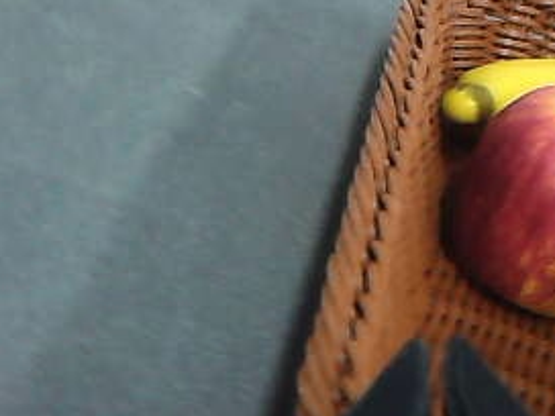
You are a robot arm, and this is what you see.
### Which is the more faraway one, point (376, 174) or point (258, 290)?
Point (258, 290).

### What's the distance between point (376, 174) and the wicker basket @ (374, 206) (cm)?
1.6 cm.

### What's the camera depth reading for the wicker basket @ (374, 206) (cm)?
24.0 cm.

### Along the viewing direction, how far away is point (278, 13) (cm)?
43.0 cm.

